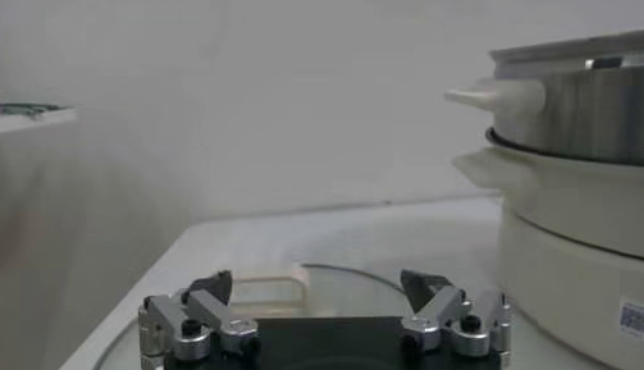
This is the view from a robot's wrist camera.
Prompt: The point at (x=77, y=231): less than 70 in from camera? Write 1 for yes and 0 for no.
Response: 1

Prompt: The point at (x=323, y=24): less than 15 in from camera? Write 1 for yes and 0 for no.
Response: 0

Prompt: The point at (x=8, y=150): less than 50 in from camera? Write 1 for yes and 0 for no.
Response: 1

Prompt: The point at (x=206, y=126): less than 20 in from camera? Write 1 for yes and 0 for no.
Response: 0

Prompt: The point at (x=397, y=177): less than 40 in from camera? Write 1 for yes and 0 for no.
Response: 1

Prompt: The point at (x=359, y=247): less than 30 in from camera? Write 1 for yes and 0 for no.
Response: 1

